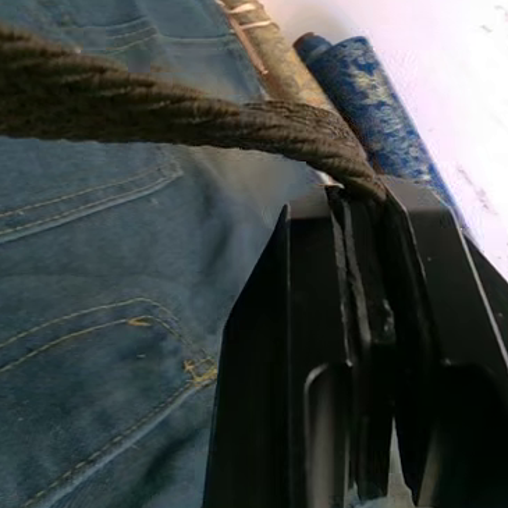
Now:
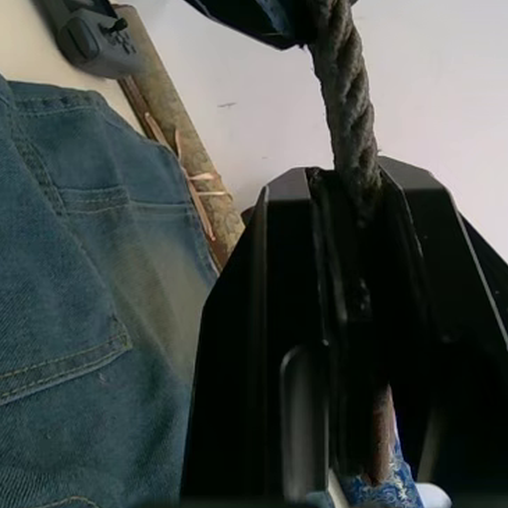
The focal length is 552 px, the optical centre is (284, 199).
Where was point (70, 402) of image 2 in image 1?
[124, 223]
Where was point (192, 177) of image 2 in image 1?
[232, 10]
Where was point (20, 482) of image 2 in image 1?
[84, 288]
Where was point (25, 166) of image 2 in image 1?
[39, 7]
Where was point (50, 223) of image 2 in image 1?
hidden
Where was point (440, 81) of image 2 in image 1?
out of view
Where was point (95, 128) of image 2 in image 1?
out of view
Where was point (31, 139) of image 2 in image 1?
out of view
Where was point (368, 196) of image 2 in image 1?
on the gripper
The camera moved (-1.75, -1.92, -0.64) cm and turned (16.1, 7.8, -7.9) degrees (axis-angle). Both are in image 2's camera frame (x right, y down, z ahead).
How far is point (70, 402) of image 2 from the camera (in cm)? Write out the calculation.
Same point in image 1: (124, 223)
Lens distortion: small
Without the rotation = (124, 223) rotated by (-16.1, -7.8, 7.9) degrees = (15, 359)
Disparity in x = 15 - 70 = -55 px
Pixels from centre = 15 - 284 = -269 px
Depth = (focal length × move right - pixels from centre × move ahead) / disparity = (552 × (-1.75) - (-269) × (-0.64)) / (-55) = (-966 - 172.16) / (-55) = -1138.16 / (-55) = 20.7 cm
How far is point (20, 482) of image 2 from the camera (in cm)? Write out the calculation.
Same point in image 1: (84, 288)
Lens distortion: small
Without the rotation = (84, 288) rotated by (-16.1, -7.8, 7.9) degrees = (-53, 431)
Disparity in x = -53 - 20 = -73 px
Pixels from centre = -53 - 284 = -337 px
Depth = (focal length × move right - pixels from centre × move ahead) / disparity = (552 × (-1.75) - (-337) × (-0.64)) / (-73) = (-966 - 215.68) / (-73) = -1181.68 / (-73) = 16.2 cm
